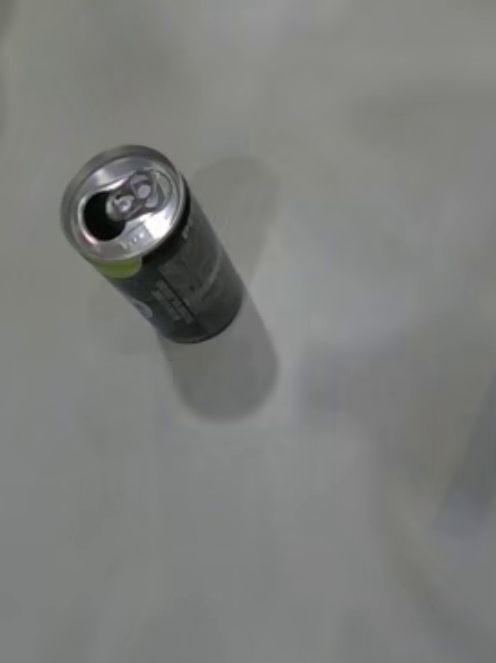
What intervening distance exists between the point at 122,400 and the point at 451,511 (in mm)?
173

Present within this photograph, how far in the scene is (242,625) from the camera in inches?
12.71

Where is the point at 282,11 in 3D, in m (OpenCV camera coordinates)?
(0.021, -0.191, 0.434)

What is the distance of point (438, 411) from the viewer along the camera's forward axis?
33.5cm

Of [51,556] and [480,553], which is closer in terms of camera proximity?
[480,553]

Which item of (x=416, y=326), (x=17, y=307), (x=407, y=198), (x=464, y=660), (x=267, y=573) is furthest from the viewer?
(x=17, y=307)

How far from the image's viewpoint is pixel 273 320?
36.9 cm

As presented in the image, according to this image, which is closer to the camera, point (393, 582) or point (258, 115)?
point (393, 582)

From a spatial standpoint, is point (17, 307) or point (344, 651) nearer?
point (344, 651)

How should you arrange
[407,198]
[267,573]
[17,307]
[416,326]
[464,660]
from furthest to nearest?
1. [17,307]
2. [407,198]
3. [416,326]
4. [267,573]
5. [464,660]

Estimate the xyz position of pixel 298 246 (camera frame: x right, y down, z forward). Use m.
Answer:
(0.027, -0.045, 0.380)

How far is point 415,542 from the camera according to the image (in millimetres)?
318

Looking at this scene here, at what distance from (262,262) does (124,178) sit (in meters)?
0.109

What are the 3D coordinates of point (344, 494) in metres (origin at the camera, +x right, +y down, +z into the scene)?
(0.045, 0.077, 0.332)

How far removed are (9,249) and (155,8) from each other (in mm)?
179

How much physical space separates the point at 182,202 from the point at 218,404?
11.8cm

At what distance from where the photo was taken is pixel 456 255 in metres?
0.359

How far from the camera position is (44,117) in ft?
1.469

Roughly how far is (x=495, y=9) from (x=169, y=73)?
19.0 centimetres

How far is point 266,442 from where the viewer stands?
34.9 cm

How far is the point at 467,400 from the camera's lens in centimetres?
33.4

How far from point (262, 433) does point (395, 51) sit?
0.228 meters

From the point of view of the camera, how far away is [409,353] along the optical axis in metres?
0.347
